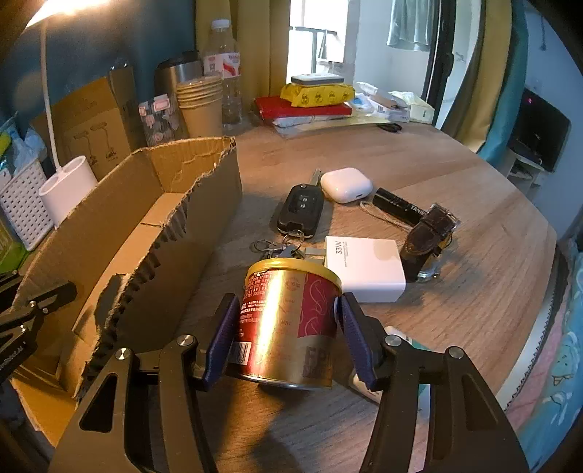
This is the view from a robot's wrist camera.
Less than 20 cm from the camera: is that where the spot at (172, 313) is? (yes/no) yes
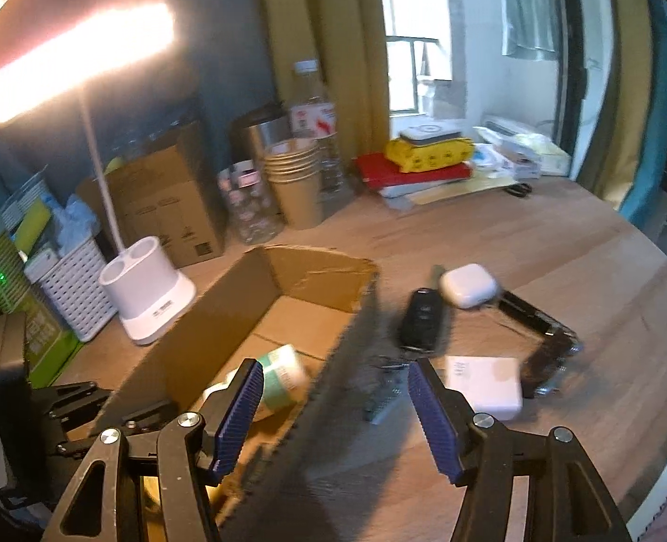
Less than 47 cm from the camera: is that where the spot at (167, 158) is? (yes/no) yes
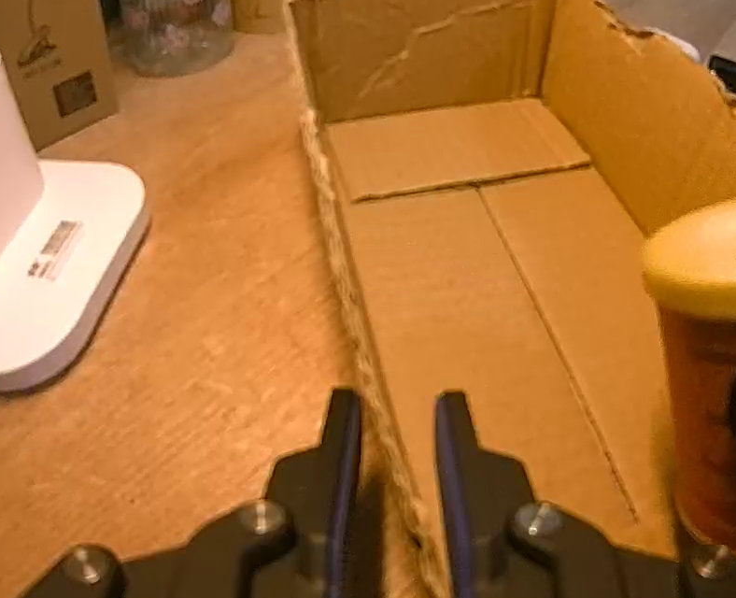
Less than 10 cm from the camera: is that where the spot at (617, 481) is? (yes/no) no
